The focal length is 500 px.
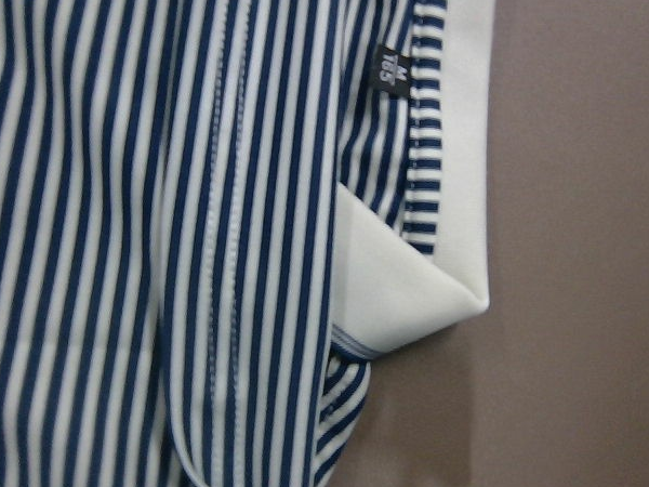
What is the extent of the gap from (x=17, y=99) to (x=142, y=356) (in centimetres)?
7.9

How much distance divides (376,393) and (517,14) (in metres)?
0.142

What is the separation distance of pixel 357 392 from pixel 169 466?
0.057 metres

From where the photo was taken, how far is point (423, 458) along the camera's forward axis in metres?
0.161

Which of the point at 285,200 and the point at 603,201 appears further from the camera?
the point at 603,201

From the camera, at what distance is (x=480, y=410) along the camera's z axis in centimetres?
16.7

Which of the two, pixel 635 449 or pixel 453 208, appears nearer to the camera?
pixel 453 208

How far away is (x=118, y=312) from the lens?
0.464 ft

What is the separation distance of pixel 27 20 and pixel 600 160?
0.191 meters

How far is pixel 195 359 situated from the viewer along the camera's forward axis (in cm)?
13.8

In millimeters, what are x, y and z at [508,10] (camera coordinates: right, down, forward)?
(66, -84, 179)

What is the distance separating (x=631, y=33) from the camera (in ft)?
0.623

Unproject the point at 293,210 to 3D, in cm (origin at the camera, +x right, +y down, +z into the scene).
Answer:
(-0.9, -0.9, 14.3)

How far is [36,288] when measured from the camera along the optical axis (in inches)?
5.39

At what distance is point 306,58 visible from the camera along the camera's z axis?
0.478 ft

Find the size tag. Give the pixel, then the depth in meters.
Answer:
(389, 66), 0.158 meters

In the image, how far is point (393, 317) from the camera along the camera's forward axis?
0.485ft
